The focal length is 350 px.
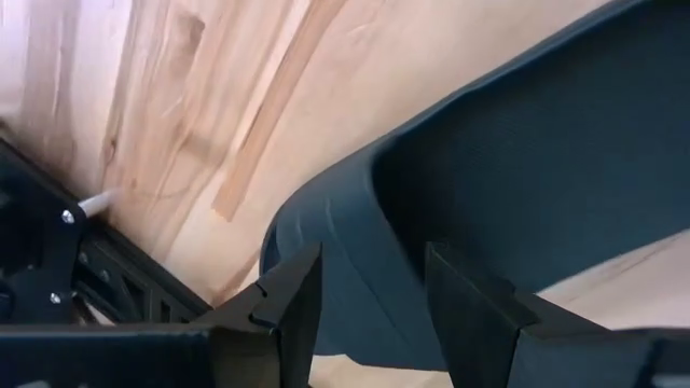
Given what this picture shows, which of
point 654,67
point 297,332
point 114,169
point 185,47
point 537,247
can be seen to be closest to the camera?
point 297,332

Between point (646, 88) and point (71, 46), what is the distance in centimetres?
30.6

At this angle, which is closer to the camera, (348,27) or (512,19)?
(512,19)

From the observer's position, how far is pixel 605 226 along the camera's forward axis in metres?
0.15

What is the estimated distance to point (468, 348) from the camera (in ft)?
0.24

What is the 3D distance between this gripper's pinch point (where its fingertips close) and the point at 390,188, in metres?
0.06

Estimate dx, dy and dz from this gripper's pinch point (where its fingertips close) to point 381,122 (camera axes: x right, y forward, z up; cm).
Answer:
(0.7, 6.5, 5.6)

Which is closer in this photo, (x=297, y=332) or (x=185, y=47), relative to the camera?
(x=297, y=332)

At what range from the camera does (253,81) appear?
7.43 inches

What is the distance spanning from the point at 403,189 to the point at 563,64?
0.258 feet

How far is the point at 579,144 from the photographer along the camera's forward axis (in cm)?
13.8

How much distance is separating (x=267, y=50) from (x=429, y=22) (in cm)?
8.2

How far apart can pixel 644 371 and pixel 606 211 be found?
137mm

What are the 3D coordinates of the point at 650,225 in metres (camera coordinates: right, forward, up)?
(0.128, 0.146, -0.012)

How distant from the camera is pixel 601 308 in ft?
0.58

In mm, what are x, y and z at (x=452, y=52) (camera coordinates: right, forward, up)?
(45, 150, 63)

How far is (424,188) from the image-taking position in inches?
6.31

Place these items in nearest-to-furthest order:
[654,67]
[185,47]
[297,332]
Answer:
[297,332]
[654,67]
[185,47]

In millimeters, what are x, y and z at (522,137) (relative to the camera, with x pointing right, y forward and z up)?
(72, 143, 25)

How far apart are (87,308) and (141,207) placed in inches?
5.52

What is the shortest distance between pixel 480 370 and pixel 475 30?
5.13 inches

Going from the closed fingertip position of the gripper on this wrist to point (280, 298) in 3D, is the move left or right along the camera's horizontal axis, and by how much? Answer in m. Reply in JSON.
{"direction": "left", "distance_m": 0.023}

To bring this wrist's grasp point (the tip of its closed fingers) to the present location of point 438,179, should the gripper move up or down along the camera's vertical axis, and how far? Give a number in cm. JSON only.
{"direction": "up", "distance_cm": 2.7}

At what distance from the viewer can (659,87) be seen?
0.12m

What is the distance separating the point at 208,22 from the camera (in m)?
0.18

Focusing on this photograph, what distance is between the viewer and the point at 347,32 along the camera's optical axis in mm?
162

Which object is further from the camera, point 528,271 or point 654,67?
point 528,271
